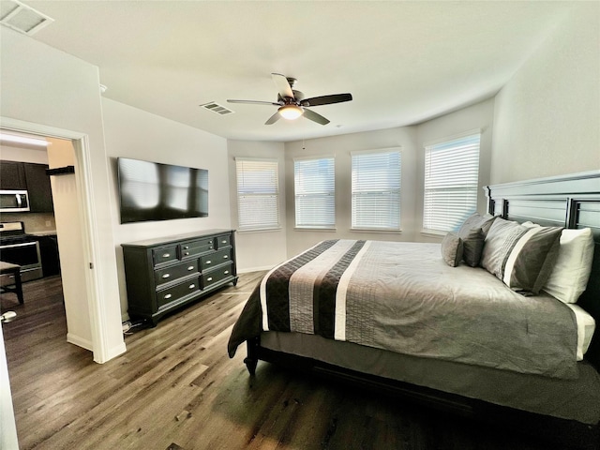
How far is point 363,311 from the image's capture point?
1.70 m

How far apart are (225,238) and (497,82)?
407 centimetres

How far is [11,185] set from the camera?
4750 millimetres

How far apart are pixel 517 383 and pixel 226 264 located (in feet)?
11.9

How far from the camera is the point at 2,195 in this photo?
4590 millimetres

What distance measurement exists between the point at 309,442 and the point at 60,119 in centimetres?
301

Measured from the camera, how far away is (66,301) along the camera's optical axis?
2666mm

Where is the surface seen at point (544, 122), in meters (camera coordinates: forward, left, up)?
(2.13, -2.10, 0.88)

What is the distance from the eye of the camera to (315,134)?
15.5 feet

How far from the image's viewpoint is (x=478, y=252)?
2.12 metres

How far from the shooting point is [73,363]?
2305mm

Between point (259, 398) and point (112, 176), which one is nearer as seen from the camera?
point (259, 398)

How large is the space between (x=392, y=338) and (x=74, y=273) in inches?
120

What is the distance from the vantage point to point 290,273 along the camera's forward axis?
204 cm

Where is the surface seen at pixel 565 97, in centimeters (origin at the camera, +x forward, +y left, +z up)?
(186, -200, 96)

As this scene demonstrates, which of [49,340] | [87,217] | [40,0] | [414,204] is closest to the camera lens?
[40,0]

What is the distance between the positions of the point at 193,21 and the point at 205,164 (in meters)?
2.84

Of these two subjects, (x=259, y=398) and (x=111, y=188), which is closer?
(x=259, y=398)

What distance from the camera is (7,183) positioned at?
470 centimetres

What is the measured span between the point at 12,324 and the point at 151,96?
10.6ft

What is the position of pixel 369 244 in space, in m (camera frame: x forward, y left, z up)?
(3.16, -0.89, -0.25)

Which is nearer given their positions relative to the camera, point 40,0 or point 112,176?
point 40,0

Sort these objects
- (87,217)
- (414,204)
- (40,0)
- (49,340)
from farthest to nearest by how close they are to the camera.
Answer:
(414,204) > (49,340) > (87,217) > (40,0)
